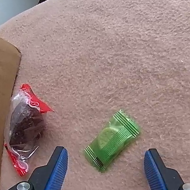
How wide is the small green packet at 111,140 where the fingers would close on it?

About 0.023 metres, judging by the image.

Quick one: depth of the small green packet at 111,140?

0.135 metres from the camera.

